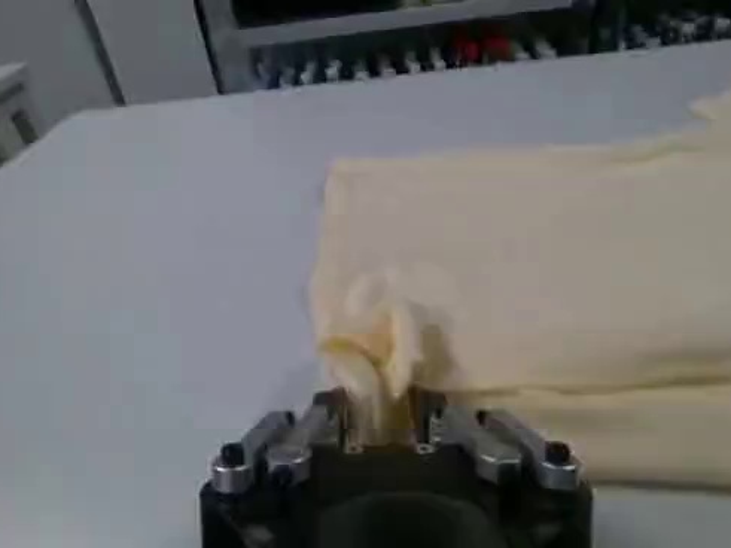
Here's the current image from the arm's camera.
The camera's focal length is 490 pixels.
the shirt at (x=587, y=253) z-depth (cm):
31.3
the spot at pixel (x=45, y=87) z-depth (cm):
193.7
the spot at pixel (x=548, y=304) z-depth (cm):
27.6
